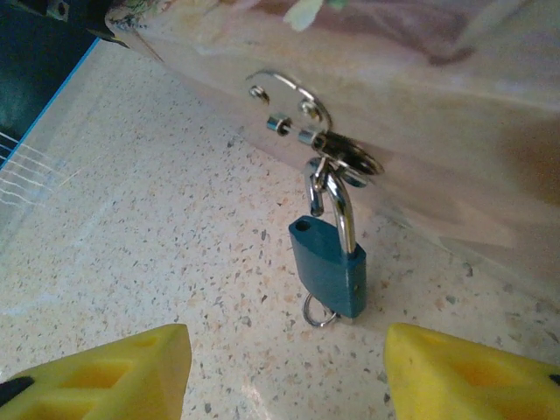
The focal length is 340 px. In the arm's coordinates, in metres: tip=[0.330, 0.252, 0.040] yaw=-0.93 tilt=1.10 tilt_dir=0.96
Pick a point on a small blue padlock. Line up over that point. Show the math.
Small blue padlock: at (332, 267)
Going straight down, the gripper lands at: (335, 356)
Gap right in the image: about 0.014 m
Gap up in the image: about 0.019 m
Image right, in the arm's axes = (cos(yaw), sin(yaw)) = (cos(-0.93), sin(-0.93)) = (0.598, -0.802)
Image up, in the arm's axes = (-sin(yaw), cos(yaw)) = (0.802, 0.598)
Move = gap right * image right + gap up * image up = 0.014 * (0.598, -0.802) + 0.019 * (0.802, 0.598) = (0.024, 0.000) m
New position = tip + move = (0.330, 0.252) + (0.024, 0.000) = (0.354, 0.252) m
Length of the move = sqrt(0.024^2 + 0.000^2) = 0.024 m
Already lined up (within 0.02 m)? 0.024 >= 0.02, so no
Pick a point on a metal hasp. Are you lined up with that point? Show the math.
Metal hasp: at (302, 118)
Going straight down, the gripper lands at: (335, 356)
Gap right in the image: about 0.025 m, after correcting for the viewing angle (in raw pixels, the point is left of the landing spot)
Gap up in the image: about 0.041 m
Image right, in the arm's axes = (cos(yaw), sin(yaw)) = (cos(-0.93), sin(-0.93)) = (0.598, -0.802)
Image up, in the arm's axes = (-sin(yaw), cos(yaw)) = (0.802, 0.598)
Move = gap right * image right + gap up * image up = 0.025 * (0.598, -0.802) + 0.041 * (0.802, 0.598) = (0.048, 0.004) m
New position = tip + move = (0.330, 0.252) + (0.048, 0.004) = (0.378, 0.256) m
Length of the move = sqrt(0.048^2 + 0.004^2) = 0.048 m
Lined up (within 0.02 m)? 0.048 >= 0.02, so no
